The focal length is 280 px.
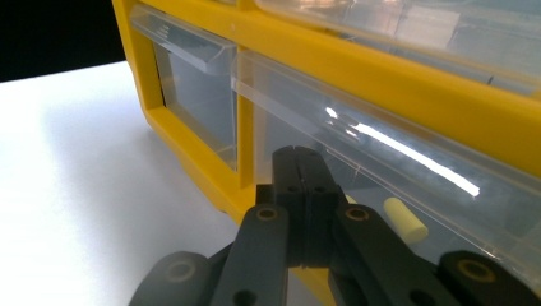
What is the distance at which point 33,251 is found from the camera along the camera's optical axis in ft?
0.488

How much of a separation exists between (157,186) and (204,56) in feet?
0.352

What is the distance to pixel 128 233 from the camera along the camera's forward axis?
6.33 inches

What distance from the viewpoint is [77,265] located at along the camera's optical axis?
0.144 meters

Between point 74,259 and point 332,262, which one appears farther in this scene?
point 74,259

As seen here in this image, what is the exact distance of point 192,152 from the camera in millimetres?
187

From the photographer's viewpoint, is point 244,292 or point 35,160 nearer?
point 244,292

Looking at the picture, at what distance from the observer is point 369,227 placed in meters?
0.065

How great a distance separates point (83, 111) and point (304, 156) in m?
0.259

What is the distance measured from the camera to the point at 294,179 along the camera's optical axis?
0.083 metres

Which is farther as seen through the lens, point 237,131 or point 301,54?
point 237,131

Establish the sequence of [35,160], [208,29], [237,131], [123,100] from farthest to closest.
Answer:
[123,100]
[35,160]
[237,131]
[208,29]

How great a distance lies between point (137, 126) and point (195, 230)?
13.2 centimetres

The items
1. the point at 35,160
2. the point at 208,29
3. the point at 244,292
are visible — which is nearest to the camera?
the point at 244,292

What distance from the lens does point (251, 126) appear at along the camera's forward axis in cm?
13.6

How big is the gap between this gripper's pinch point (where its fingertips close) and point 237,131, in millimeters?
42

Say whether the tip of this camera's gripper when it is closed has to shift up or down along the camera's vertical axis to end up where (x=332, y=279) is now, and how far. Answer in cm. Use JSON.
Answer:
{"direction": "down", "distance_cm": 2.8}

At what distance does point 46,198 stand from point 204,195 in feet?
0.333

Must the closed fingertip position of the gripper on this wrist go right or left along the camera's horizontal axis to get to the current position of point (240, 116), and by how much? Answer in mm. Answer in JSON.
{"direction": "left", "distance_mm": 23}

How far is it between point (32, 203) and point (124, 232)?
6.8cm

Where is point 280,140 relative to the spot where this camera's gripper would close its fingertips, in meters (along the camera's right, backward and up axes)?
(-0.004, -0.015, 0.012)

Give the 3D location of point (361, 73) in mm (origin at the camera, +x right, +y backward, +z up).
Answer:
(24, -73, 21)

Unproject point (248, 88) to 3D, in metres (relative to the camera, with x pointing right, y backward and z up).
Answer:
(-0.009, -0.116, 0.027)

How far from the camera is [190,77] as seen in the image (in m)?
0.178

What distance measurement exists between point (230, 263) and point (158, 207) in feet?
0.459

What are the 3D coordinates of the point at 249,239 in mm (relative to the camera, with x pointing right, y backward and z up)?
(-5, -61, -19)

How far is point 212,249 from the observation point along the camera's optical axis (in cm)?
15.5
